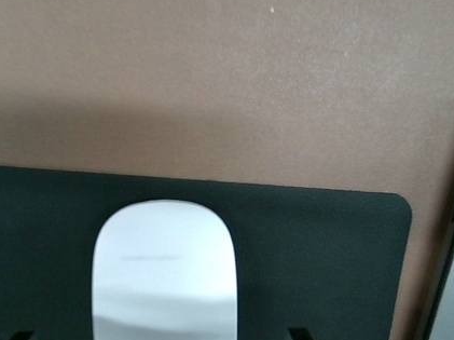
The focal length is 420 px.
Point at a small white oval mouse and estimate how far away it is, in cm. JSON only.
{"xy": [164, 290], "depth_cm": 16.8}
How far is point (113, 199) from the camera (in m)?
0.176
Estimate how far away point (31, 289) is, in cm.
18.4
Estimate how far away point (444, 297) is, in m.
0.180
